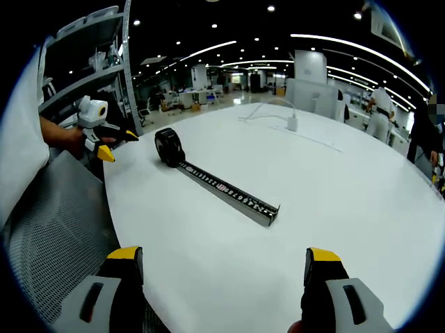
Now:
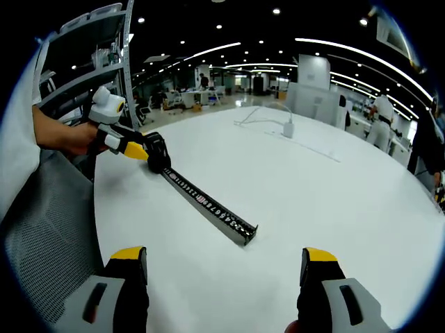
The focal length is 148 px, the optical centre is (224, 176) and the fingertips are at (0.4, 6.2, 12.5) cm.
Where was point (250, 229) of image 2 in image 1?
[273, 210]
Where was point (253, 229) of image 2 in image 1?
[275, 210]
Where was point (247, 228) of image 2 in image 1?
[270, 209]
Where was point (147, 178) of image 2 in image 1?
[162, 172]
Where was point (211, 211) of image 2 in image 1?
[234, 197]
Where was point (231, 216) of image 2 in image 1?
[253, 200]
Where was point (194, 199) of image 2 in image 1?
[215, 188]
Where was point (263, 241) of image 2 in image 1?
[284, 221]
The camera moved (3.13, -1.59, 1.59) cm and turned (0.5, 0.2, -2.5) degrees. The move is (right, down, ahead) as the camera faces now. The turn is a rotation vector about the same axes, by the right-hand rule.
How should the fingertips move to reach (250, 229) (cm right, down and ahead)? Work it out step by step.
Same point in image 1: (273, 210)
Lens distortion: too large to triangulate
Depth: about 18.0 cm
Right of the camera: about 3.4 cm
Down from the camera: about 7.0 cm
Offset = (right, down, depth) - fingertips = (3.4, 7.0, 18.0) - (0.4, 6.2, 12.5) = (3.0, 0.8, 5.5) cm
Is that point where the fingertips would close? no
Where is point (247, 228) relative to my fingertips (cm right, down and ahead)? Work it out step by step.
Same point in image 1: (270, 209)
Lens distortion: small
With the camera's turn undone = (270, 209) rotated by (-0.5, -0.2, 2.5) degrees = (268, 212)
Disparity in x = 268 - 247 = 21 px
Pixels from centre = 268 - 224 = 44 px
Depth = (focal length * move right - pixels from centre * move ahead) / disparity = (148 * 3.13 - 44 * 1.59) / 21 = (463.24 - 69.96) / 21 = 393.28 / 21 = 18.7 cm
Right of the camera: about 3.1 cm
Down from the camera: about 7.1 cm
Offset = (right, down, depth) - fingertips = (3.1, 7.1, 18.7) - (0.4, 6.2, 12.5) = (2.7, 0.9, 6.2) cm
Is that point where the fingertips would close? no
